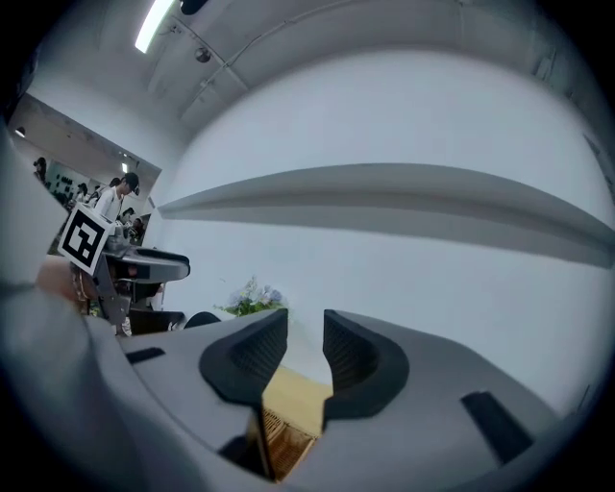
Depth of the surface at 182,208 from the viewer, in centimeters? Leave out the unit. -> 137.4
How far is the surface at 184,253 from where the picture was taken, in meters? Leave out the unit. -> 1.060
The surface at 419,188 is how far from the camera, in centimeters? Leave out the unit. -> 40.0
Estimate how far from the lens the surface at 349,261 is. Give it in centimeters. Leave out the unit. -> 49.1
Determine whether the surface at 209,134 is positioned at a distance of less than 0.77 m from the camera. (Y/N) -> N.
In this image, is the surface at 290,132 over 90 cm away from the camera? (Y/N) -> N.
